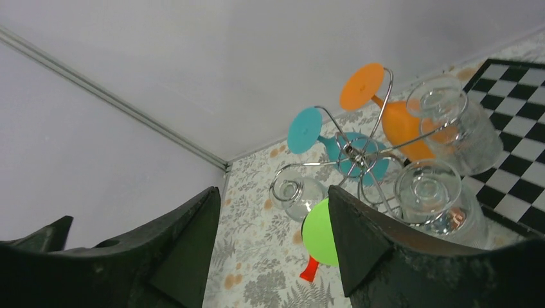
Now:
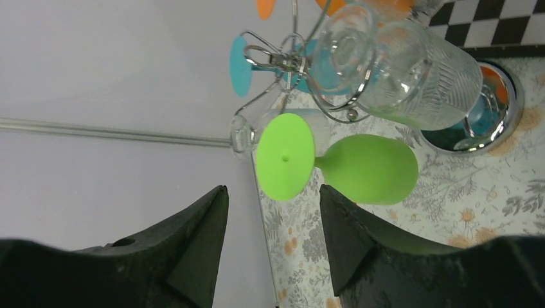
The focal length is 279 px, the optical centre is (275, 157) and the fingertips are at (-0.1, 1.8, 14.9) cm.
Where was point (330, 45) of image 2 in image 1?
[414, 176]
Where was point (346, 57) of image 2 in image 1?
[425, 192]
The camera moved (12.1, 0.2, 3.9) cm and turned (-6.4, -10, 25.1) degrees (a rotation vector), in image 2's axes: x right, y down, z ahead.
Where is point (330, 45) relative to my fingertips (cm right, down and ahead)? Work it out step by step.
Same point in image 1: (414, 176)
Lens distortion: small
Without the rotation = (414, 176) rotated by (6.4, 10, -25.1) degrees = (469, 66)
Parallax in x = 469 - 330 = 139 px
Pixels from centre = 469 - 275 = 194 px
Depth = (focal length * move right - pixels from centre * move ahead) / parallax = (279 * 12.1 - 194 * 3.9) / 139 = (3375.9 - 756.6) / 139 = 2619.3 / 139 = 18.8 cm
Right of the camera = (x - centre x) * depth / focal length = (330 - 275) * 18.8 / 279 = 3.7 cm
Down from the camera = (y - centre y) * depth / focal length = (45 - 157) * 18.8 / 279 = -7.5 cm
From the fingertips = (right, down, depth) - fingertips = (3.7, -7.5, 18.8) - (-0.1, 1.8, 14.9) = (3.8, -9.3, 3.9) cm
Would the fingertips close on that exact spot? no
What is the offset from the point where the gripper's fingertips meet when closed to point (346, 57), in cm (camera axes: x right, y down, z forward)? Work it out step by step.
Same point in image 1: (425, 192)
Lens distortion: small
Without the rotation = (425, 192) rotated by (6.4, 10, -25.1) degrees = (488, 77)
Parallax in x = 488 - 346 = 142 px
Pixels from centre = 488 - 275 = 213 px
Depth = (focal length * move right - pixels from centre * move ahead) / parallax = (279 * 12.1 - 213 * 3.9) / 142 = (3375.9 - 830.7) / 142 = 2545.2 / 142 = 17.9 cm
Right of the camera = (x - centre x) * depth / focal length = (346 - 275) * 17.9 / 279 = 4.6 cm
Down from the camera = (y - centre y) * depth / focal length = (57 - 157) * 17.9 / 279 = -6.4 cm
From the fingertips = (right, down, depth) - fingertips = (4.6, -6.4, 17.9) - (-0.1, 1.8, 14.9) = (4.7, -8.2, 3.0) cm
Would the fingertips close on that exact spot? no
